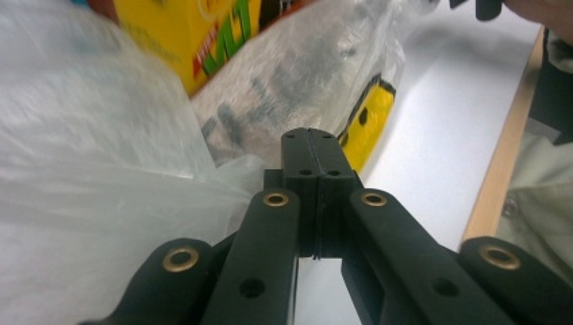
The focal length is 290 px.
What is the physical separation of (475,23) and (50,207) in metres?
0.495

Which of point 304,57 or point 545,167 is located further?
point 545,167

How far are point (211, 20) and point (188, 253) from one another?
108mm

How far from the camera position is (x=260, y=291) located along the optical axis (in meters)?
0.054

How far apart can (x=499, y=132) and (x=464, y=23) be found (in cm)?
20.5

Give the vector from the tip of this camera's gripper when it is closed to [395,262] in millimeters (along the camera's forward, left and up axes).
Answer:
(-57, -10, -12)

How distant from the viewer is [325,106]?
0.172m

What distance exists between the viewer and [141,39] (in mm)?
134

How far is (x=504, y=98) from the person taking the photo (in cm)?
29.8

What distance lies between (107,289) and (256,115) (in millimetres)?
104

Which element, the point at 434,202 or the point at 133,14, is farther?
the point at 434,202

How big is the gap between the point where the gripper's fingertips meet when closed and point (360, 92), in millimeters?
92

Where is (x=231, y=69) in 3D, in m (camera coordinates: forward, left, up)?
(0.155, 0.028, 0.049)

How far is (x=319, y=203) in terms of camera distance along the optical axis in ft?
0.287

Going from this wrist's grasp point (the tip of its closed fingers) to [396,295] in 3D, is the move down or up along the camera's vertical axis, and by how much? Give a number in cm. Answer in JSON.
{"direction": "down", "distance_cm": 1.8}

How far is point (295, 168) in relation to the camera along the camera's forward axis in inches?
3.63

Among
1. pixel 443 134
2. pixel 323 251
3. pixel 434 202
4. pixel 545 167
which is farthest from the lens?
pixel 545 167

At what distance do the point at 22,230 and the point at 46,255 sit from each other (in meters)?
0.016

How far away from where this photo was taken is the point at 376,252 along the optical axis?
0.061 m

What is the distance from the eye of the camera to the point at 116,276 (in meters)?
0.124

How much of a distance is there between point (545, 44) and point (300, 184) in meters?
0.482

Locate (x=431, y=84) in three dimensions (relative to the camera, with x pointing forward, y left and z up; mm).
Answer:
(284, -143, 75)

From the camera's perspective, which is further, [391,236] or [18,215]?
[18,215]

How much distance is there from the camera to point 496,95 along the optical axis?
297 millimetres

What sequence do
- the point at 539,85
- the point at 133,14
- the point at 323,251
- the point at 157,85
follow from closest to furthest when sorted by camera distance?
the point at 323,251
the point at 133,14
the point at 157,85
the point at 539,85

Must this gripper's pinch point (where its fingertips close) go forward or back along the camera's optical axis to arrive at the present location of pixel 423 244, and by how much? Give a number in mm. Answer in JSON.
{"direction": "back", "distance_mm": 53}

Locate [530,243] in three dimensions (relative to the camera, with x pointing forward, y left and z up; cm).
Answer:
(23.5, -19.9, -6.6)
